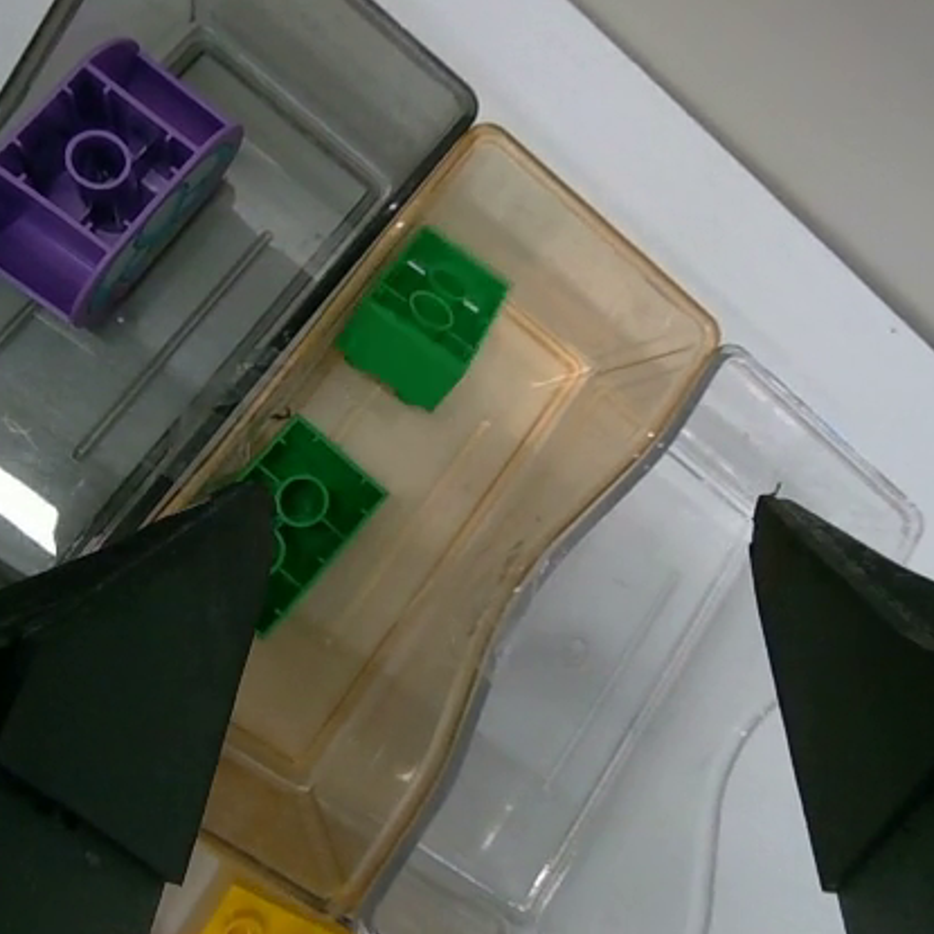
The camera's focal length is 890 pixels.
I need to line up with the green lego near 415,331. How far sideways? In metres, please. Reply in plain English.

To be in line with the green lego near 415,331, the fingertips should slide 0.03 m to the left.

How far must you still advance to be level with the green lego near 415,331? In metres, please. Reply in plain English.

The remaining forward travel before the fingers are even with the green lego near 415,331 is 0.09 m.

